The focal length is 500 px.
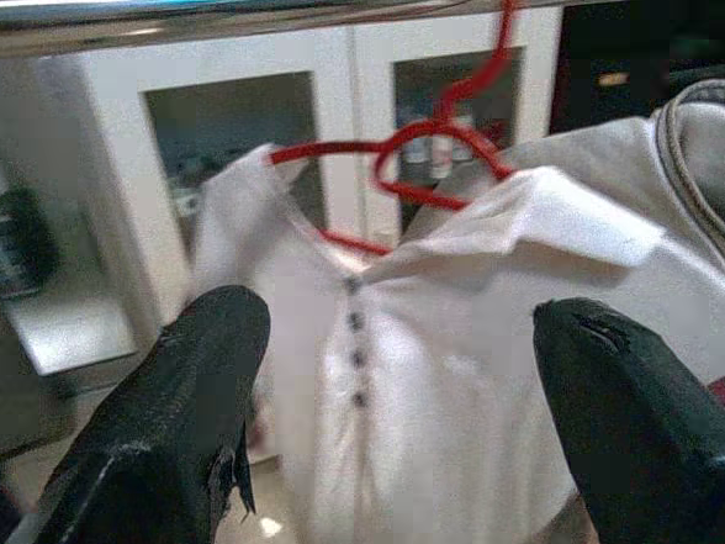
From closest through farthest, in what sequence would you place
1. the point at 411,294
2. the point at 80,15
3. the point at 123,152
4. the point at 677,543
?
the point at 677,543 → the point at 80,15 → the point at 411,294 → the point at 123,152

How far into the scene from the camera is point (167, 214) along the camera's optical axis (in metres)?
0.748

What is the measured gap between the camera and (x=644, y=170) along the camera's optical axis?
221 millimetres

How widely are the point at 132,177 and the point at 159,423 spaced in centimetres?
72.2

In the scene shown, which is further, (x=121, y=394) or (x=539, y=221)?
(x=539, y=221)

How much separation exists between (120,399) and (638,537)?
73 millimetres

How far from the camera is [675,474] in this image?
61 mm

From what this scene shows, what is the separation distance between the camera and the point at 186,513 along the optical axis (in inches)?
2.55

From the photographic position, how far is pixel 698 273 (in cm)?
20.4

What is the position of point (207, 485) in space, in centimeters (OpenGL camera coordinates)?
(-2.2, -3.1, -7.0)

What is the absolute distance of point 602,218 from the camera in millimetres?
187

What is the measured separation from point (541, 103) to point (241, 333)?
2.954ft

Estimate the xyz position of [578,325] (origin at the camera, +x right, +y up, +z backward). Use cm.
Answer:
(3.7, -0.9, -8.4)

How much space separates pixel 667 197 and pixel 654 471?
187mm

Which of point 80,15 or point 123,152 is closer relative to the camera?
point 80,15

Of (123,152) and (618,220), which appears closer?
(618,220)

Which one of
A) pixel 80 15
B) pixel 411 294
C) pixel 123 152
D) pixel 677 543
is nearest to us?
pixel 677 543

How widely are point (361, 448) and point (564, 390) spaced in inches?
7.78

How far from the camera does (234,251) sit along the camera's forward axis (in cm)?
27.6

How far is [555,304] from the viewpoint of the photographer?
9.6 centimetres

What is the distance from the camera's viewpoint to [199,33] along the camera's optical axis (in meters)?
0.166

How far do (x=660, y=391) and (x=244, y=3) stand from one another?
0.523 ft

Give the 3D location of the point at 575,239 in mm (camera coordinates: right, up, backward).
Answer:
(81, 12, -190)
